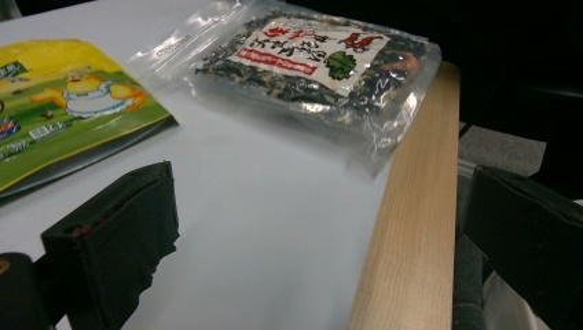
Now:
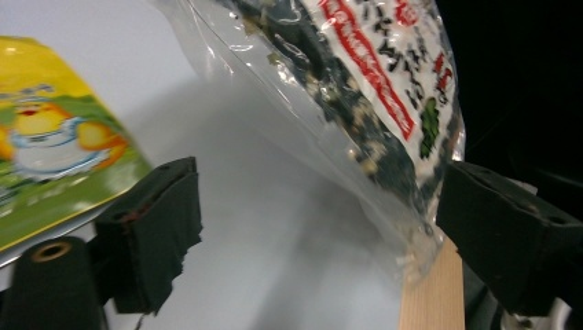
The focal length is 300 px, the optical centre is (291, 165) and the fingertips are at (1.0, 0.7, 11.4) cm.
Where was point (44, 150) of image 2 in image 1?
[86, 100]
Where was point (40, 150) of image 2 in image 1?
[83, 101]
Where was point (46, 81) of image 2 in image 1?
[87, 63]
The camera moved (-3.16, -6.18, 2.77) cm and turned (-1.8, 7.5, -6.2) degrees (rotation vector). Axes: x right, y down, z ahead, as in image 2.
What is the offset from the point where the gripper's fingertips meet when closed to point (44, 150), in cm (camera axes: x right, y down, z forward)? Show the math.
Same point in image 1: (86, 100)
Lens distortion: small
Without the rotation = (86, 100) rotated by (1.8, -7.5, 6.2) degrees = (30, 56)
Parallax in y = 56 - 150 = -94 px
Pixels from centre = 56 - 165 = -109 px
Depth = (focal length · move down - pixels from centre · move ahead) / parallax = (300 · (-6.18) - (-109) · 2.77) / (-94) = (-1854 - (-301.93)) / (-94) = -1552.07 / (-94) = 16.5 cm
Right of the camera ≈ -13.8 cm
Down from the camera ≈ -0.8 cm
Offset = (right, down, depth) - fingertips = (-13.8, -0.8, 16.5) - (1.0, 0.7, 11.4) = (-14.8, -1.5, 5.1) cm
Would closing now pinch that exact spot? no
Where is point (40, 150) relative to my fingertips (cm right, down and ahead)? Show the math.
Same point in image 1: (83, 101)
Lens distortion: small
Without the rotation = (83, 101) rotated by (1.8, -7.5, 6.2) degrees = (26, 56)
Parallax in y = 56 - 150 = -94 px
Pixels from centre = 56 - 165 = -109 px
Depth = (focal length · move down - pixels from centre · move ahead) / parallax = (300 · (-6.18) - (-109) · 2.77) / (-94) = (-1854 - (-301.93)) / (-94) = -1552.07 / (-94) = 16.5 cm
Right of the camera ≈ -14.0 cm
Down from the camera ≈ -0.8 cm
Offset = (right, down, depth) - fingertips = (-14.0, -0.8, 16.5) - (1.0, 0.7, 11.4) = (-15.0, -1.5, 5.1) cm
Would closing now pinch that exact spot? no
